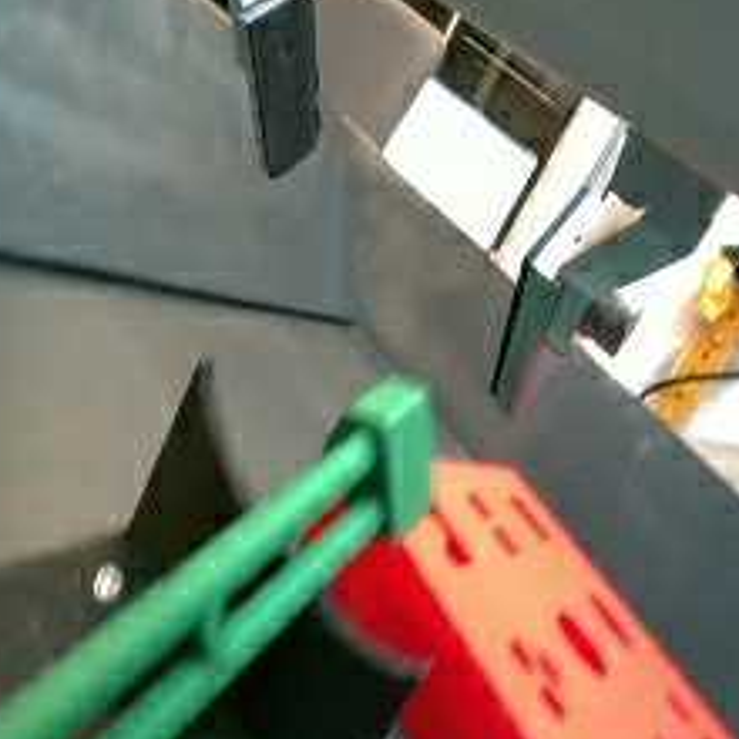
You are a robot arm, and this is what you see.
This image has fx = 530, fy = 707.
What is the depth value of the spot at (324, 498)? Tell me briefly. I'd estimate 173 mm.
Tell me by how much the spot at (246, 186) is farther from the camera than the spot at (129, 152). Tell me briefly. by 115 mm
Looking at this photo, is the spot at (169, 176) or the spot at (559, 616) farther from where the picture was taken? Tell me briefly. I think the spot at (169, 176).
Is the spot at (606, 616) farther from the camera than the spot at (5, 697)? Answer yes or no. Yes
